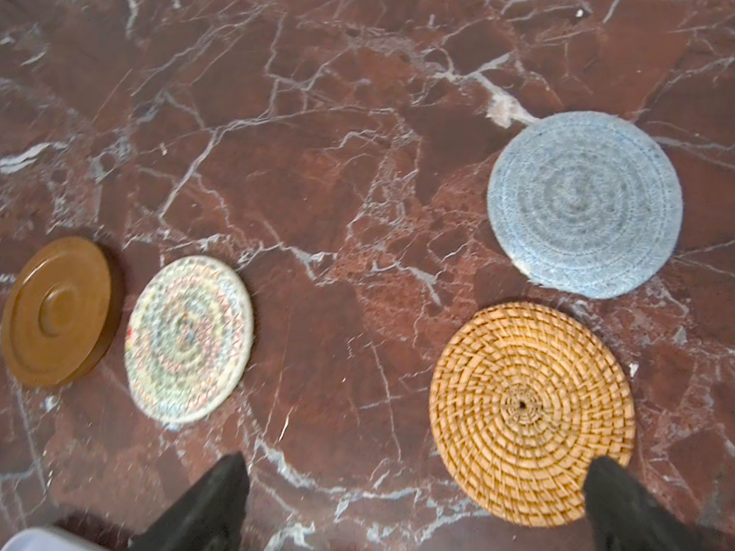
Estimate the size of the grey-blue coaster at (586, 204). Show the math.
Real size ≈ 10.6 cm
Opposite edges: (562, 291), (608, 114)
Apparent size = √((608 - 562)² + (291 - 114)²) = 183 px
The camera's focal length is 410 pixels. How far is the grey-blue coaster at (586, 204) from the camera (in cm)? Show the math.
Depth = focal length × real size / apparent size = 410 × 10.6 / 183 = 23.7 cm
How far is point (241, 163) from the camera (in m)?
0.319
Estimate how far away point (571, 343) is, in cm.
22.4
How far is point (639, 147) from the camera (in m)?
0.239
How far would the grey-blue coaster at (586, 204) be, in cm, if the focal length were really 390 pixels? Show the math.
Depth = focal length × real size / apparent size = 390 × 10.6 / 183 = 22.6 cm
